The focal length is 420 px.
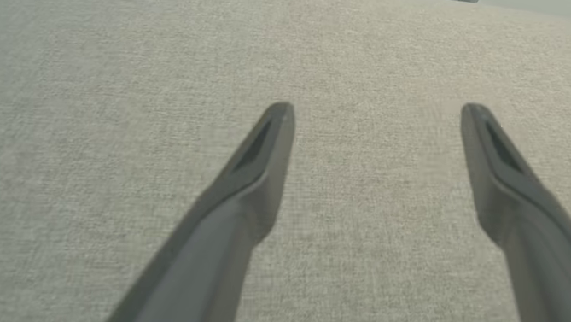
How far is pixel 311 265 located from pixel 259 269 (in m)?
0.02

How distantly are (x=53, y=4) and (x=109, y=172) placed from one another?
0.18 meters

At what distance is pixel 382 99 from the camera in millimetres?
259

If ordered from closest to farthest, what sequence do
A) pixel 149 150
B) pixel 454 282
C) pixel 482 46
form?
1. pixel 454 282
2. pixel 149 150
3. pixel 482 46

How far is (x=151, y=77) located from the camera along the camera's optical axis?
265 mm

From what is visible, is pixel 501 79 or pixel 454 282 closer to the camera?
pixel 454 282

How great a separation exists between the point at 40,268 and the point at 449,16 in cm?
35.3

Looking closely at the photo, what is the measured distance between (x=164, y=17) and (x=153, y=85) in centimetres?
8.4

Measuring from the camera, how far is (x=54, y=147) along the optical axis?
22.6 cm

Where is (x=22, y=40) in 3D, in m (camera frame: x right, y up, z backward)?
(-0.168, 0.078, -0.287)

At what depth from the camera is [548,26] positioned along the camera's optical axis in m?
0.37

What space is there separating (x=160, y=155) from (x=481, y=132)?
0.563 ft

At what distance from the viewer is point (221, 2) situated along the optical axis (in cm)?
33.9

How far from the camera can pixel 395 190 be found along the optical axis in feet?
0.70

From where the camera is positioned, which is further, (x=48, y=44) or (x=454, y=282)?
(x=48, y=44)

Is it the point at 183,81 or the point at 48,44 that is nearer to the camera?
the point at 183,81

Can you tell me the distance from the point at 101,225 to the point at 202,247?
0.14m

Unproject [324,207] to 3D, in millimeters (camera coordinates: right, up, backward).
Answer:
(20, -22, -206)

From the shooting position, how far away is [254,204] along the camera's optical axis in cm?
8.4

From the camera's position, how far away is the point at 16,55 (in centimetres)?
27.5

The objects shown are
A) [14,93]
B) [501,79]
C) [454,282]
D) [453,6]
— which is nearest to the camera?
[454,282]

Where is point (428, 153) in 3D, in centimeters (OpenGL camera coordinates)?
(8.1, 0.4, -23.0)

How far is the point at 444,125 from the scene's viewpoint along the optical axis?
0.24 metres
